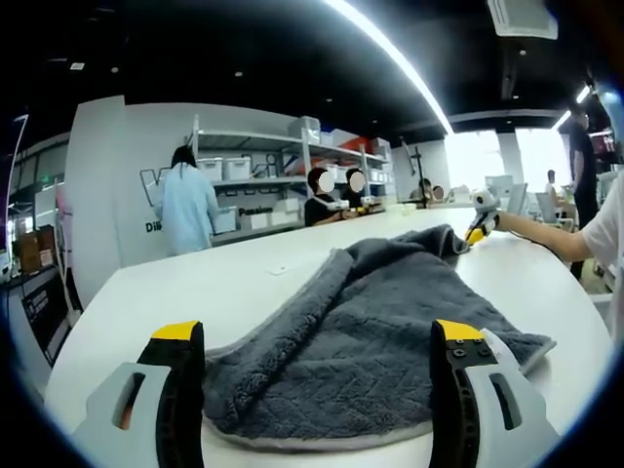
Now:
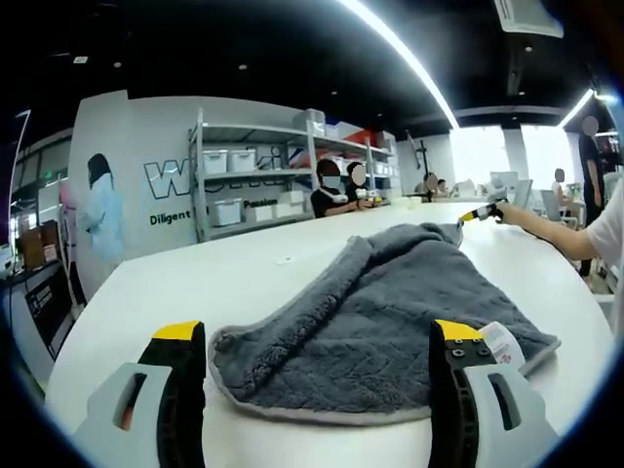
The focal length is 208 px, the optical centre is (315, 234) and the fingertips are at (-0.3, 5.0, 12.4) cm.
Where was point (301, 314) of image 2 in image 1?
[280, 336]
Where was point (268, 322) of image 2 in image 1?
[246, 342]
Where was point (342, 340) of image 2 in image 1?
[325, 361]
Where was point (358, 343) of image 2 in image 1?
[342, 364]
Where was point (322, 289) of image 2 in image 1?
[301, 307]
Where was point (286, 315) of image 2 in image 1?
[264, 335]
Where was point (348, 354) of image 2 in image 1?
[333, 376]
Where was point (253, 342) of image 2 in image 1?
[233, 366]
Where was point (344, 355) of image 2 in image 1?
[329, 377]
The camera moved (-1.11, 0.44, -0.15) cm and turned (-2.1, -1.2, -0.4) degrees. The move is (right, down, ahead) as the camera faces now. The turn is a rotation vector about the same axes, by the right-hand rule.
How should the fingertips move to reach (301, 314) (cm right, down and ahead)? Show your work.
Match in image 1: (280, 336)
Lens distortion: too large to triangulate
Depth by eye: about 17.9 cm
Right of the camera: about -1.3 cm
Down from the camera: about 7.3 cm
Offset = (right, down, depth) - fingertips = (-1.3, 7.3, 17.9) - (-0.3, 5.0, 12.4) = (-1.0, 2.3, 5.5) cm
Would the fingertips close on that exact spot? no
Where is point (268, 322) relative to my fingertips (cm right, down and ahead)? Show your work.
Match in image 1: (246, 342)
Lens distortion: too large to triangulate
Depth by eye: about 17.8 cm
Right of the camera: about -4.4 cm
Down from the camera: about 8.2 cm
Offset = (right, down, depth) - fingertips = (-4.4, 8.2, 17.8) - (-0.3, 5.0, 12.4) = (-4.1, 3.2, 5.4) cm
Would the fingertips close on that exact spot? no
